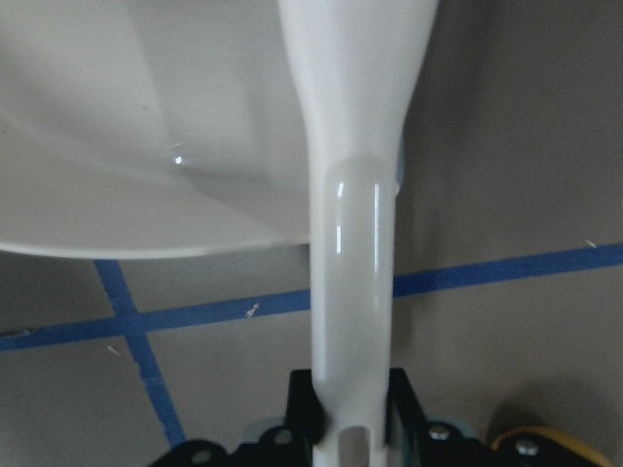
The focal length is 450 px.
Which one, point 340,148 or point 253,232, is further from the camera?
point 253,232

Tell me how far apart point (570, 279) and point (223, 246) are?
0.14 m

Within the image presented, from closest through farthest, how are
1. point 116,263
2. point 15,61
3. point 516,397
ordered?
1. point 15,61
2. point 116,263
3. point 516,397

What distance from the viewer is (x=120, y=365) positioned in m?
0.21

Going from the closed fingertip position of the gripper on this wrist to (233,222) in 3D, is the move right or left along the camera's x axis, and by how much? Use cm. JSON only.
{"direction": "left", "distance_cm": 4.2}

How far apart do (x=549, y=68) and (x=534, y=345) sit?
115 mm

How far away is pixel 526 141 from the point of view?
16.1 centimetres

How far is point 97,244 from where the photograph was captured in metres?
0.17

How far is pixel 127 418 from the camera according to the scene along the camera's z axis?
8.62 inches

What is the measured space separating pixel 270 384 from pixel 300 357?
0.02m

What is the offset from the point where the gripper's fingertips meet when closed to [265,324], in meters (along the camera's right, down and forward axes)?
(-0.033, -0.019, 0.035)

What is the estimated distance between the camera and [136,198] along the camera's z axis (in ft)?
0.55

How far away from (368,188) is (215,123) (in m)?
0.07

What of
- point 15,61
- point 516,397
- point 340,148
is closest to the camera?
point 340,148

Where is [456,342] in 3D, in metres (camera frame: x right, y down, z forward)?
(0.062, 0.047, 0.196)

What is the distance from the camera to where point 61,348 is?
8.00 inches

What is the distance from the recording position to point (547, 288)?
0.605ft

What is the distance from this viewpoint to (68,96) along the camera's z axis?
0.16 metres

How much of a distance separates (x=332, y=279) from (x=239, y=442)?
5.52 inches

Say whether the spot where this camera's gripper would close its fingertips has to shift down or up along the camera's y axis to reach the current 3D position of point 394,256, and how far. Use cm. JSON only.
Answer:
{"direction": "up", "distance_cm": 4.9}

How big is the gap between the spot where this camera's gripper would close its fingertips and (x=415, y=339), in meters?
0.05

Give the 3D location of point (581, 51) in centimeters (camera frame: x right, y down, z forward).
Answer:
(8.9, -6.1, 14.9)

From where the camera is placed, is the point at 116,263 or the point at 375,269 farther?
the point at 116,263

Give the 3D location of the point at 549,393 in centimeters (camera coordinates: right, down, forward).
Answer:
(10.8, 7.3, 20.6)

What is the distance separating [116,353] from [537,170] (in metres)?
0.19

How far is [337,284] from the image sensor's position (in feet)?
0.40
